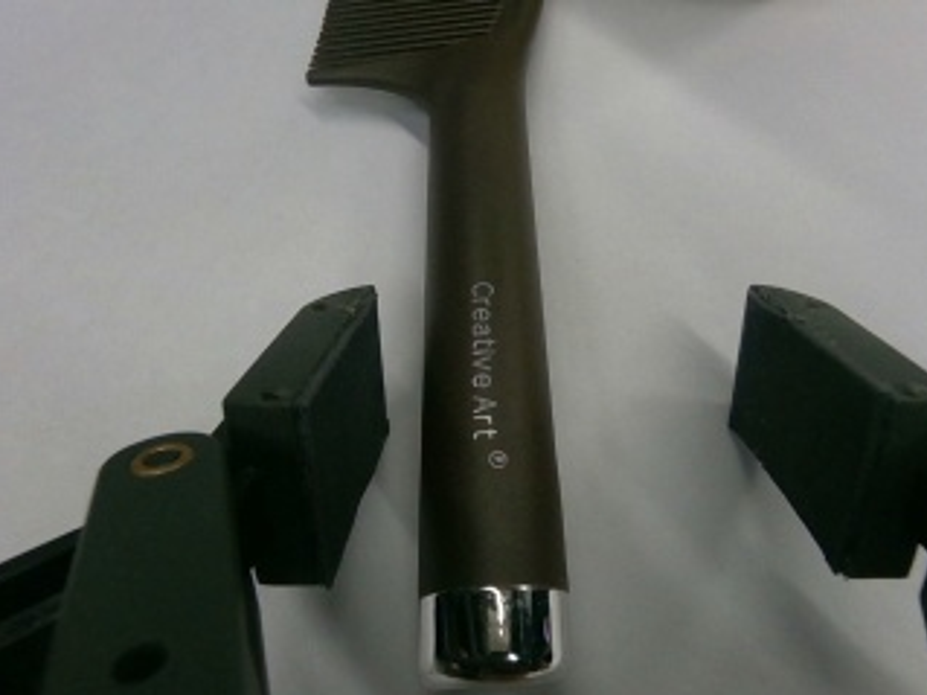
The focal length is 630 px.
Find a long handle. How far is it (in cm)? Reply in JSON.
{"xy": [489, 527], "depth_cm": 7.5}
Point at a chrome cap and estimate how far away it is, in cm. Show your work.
Position in the image: (492, 632)
Opposite edges: (422, 638), (562, 638)
Apparent size = 562 - 422 = 140 px
Physical size ≈ 1.6 cm
Depth = focal length * physical size / apparent size = 630 * 1.6 / 140 = 7.2 cm
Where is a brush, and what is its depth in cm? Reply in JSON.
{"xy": [437, 50], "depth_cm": 12.9}
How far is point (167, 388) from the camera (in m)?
0.105
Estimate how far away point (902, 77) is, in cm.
14.2
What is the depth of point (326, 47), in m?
0.137
